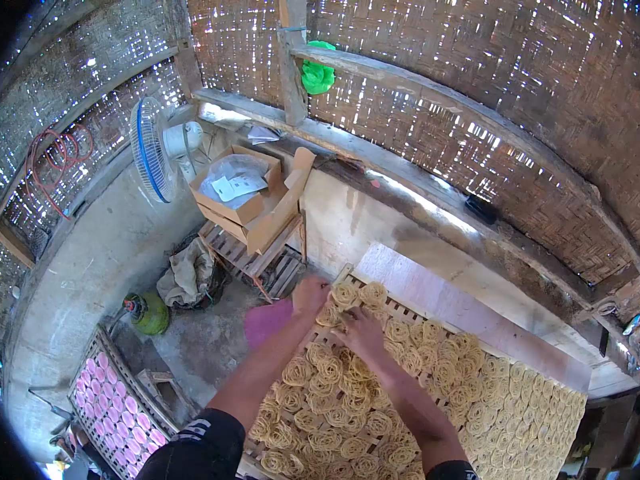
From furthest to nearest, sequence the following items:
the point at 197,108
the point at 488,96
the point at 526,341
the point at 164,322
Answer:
1. the point at 164,322
2. the point at 197,108
3. the point at 526,341
4. the point at 488,96

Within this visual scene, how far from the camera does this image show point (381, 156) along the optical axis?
70.1 centimetres

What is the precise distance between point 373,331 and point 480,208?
47.9 centimetres

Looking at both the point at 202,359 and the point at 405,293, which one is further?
the point at 202,359

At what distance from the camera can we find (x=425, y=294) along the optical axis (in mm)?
649

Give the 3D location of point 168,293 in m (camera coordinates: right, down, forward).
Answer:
(-0.863, 0.304, 1.175)

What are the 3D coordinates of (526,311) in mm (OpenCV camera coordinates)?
(741, 266, 628)

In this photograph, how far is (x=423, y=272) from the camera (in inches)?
26.78

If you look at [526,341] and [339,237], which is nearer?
[526,341]

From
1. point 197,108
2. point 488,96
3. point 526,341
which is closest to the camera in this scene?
point 488,96

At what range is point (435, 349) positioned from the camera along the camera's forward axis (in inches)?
20.97

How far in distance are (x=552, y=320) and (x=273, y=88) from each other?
133.0cm

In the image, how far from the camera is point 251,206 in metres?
0.790

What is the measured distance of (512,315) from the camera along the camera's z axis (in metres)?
0.672

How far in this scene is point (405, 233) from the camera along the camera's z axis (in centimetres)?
77.5

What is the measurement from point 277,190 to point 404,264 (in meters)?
0.517

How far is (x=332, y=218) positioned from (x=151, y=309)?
43.49 inches

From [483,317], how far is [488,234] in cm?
25.7

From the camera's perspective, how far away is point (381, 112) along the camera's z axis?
644mm

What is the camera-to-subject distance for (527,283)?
606mm

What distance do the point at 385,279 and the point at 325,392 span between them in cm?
35.0

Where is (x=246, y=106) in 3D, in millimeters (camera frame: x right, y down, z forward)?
(-297, -518, 828)

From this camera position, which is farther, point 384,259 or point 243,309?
point 243,309
